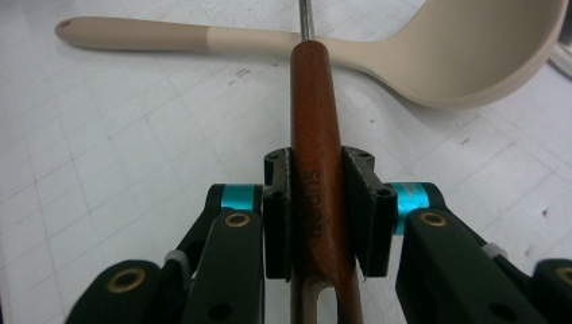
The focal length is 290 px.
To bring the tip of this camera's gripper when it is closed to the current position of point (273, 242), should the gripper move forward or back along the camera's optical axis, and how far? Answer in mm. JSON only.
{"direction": "back", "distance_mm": 33}

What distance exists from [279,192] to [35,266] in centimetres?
14.7

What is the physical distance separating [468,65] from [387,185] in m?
0.080

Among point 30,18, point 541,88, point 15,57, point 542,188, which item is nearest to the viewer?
point 542,188

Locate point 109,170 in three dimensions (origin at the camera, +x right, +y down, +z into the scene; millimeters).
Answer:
(-99, 5, 163)

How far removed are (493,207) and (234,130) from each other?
13.0cm

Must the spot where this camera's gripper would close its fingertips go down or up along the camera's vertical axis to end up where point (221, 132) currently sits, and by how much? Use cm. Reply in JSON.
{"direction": "up", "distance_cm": 2.2}

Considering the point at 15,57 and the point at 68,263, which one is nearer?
the point at 68,263

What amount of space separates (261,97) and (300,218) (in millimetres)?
99

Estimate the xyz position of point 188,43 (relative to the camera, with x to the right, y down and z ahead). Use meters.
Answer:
(-0.061, -0.072, 0.180)

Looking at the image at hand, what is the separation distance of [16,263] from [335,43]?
0.660ft

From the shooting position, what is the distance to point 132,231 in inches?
5.72

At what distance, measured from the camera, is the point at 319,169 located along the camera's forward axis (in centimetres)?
9.5

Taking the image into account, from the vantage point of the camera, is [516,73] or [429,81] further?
[429,81]

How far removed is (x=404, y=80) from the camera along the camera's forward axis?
5.80 inches

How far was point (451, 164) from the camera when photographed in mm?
137

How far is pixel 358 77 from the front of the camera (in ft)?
0.547

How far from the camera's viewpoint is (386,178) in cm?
13.8

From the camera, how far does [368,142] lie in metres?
0.148

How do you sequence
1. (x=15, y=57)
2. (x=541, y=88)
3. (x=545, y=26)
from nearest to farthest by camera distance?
(x=545, y=26) → (x=541, y=88) → (x=15, y=57)

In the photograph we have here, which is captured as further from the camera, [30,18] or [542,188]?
[30,18]

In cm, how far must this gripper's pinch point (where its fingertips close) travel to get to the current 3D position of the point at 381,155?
5.0

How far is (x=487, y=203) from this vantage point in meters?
0.127

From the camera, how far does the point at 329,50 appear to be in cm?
16.1

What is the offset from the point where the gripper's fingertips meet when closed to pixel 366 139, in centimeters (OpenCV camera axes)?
(3.2, -1.7, 3.6)

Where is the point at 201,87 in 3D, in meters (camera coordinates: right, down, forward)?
(-0.052, -0.046, 0.181)
